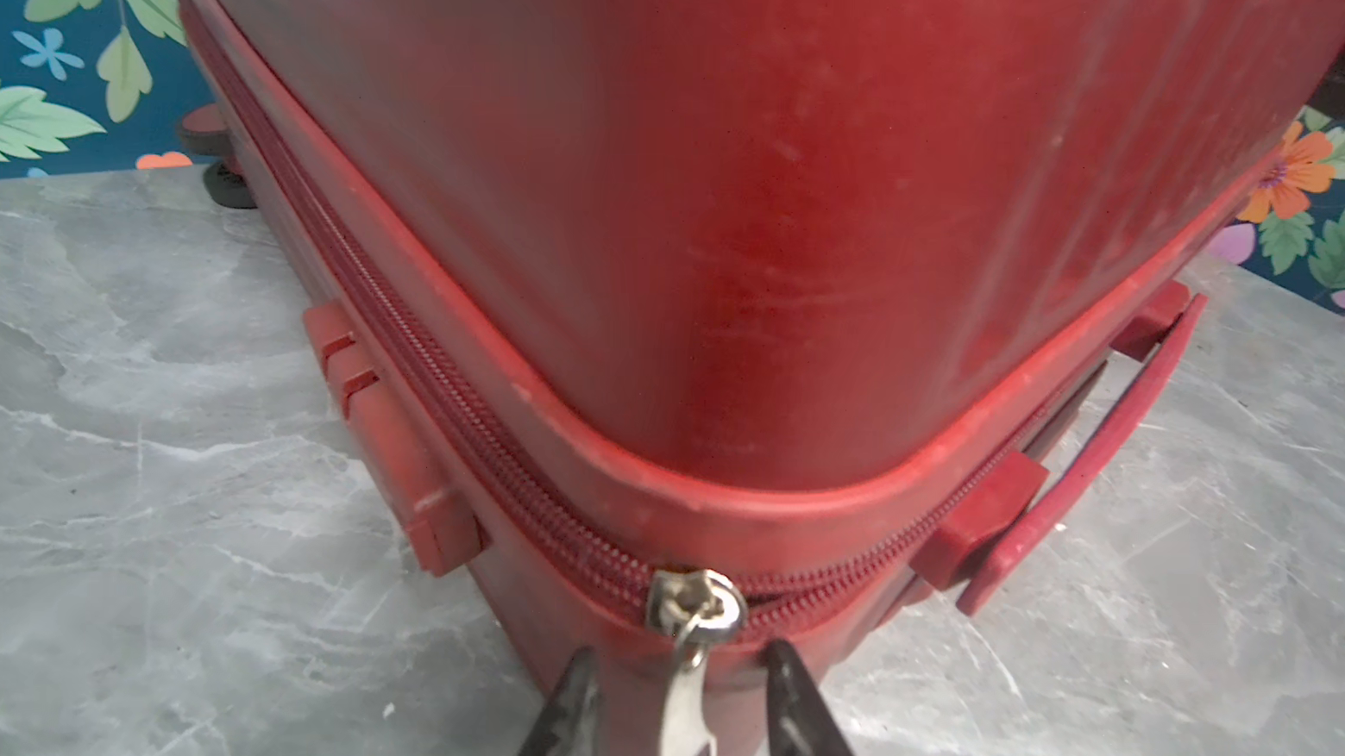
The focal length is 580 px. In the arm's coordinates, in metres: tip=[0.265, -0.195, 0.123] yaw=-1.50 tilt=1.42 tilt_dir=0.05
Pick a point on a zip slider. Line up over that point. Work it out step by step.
Zip slider: at (694, 609)
Where the gripper would land: (686, 678)
Gap right in the image ≈ -0.001 m
Gap up in the image ≈ -0.002 m
Image right, in the arm's axes = (cos(yaw), sin(yaw)) = (cos(-1.50), sin(-1.50)) = (0.071, -0.997)
Image up, in the arm's axes = (-sin(yaw), cos(yaw)) = (0.997, 0.071)
Move = gap right × image right + gap up × image up = -0.001 × (0.071, -0.997) + (-0.002) × (0.997, 0.071) = (-0.002, 0.001) m
Goal = tip + move = (0.265, -0.195) + (-0.002, 0.001) = (0.263, -0.194) m
Length of the move = √((-0.002)² + 0.001²) = 0.002 m
Lined up before the move (within 0.02 m)? 0.002 < 0.02, so yes
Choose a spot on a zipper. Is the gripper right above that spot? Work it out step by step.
Zipper: at (602, 569)
Where the gripper would land: (686, 678)
Gap right in the image ≈ -0.015 m
Gap up in the image ≈ 0.004 m
Image right, in the arm's axes = (cos(yaw), sin(yaw)) = (cos(-1.50), sin(-1.50)) = (0.071, -0.997)
Image up, in the arm's axes = (-sin(yaw), cos(yaw)) = (0.997, 0.071)
Move = gap right × image right + gap up × image up = -0.015 × (0.071, -0.997) + 0.004 × (0.997, 0.071) = (0.003, 0.015) m
Goal = tip + move = (0.265, -0.195) + (0.003, 0.015) = (0.268, -0.180) m
Length of the move = √(0.003² + 0.015²) = 0.015 m
Lined up (within 0.02 m)? 0.015 < 0.02, so yes
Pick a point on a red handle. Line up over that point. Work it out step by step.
Red handle: at (1040, 519)
Where the gripper would land: (686, 678)
Gap right in the image ≈ 0.082 m
Gap up in the image ≈ 0.036 m
Image right, in the arm's axes = (cos(yaw), sin(yaw)) = (cos(-1.50), sin(-1.50)) = (0.071, -0.997)
Image up, in the arm's axes = (-sin(yaw), cos(yaw)) = (0.997, 0.071)
Move = gap right × image right + gap up × image up = 0.082 × (0.071, -0.997) + 0.036 × (0.997, 0.071) = (0.042, -0.079) m
Goal = tip + move = (0.265, -0.195) + (0.042, -0.079) = (0.307, -0.274) m
Length of the move = √(0.042² + (-0.079)²) = 0.089 m
Lined up before the move (within 0.02 m)? 0.089 ≥ 0.02, so no
